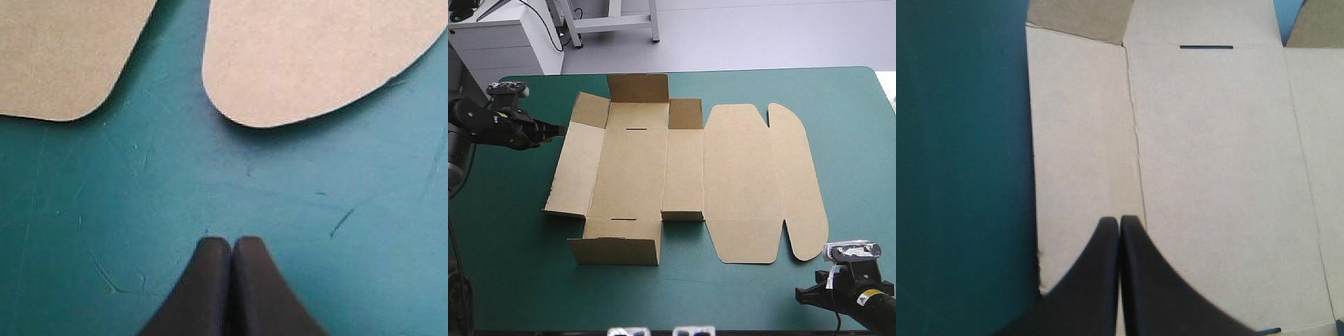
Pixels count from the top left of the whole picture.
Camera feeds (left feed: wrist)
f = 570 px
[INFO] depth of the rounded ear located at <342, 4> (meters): 0.20
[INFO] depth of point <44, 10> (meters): 0.22
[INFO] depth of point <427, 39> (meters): 0.19
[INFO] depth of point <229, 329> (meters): 0.11
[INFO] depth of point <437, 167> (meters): 0.19
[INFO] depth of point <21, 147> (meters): 0.21
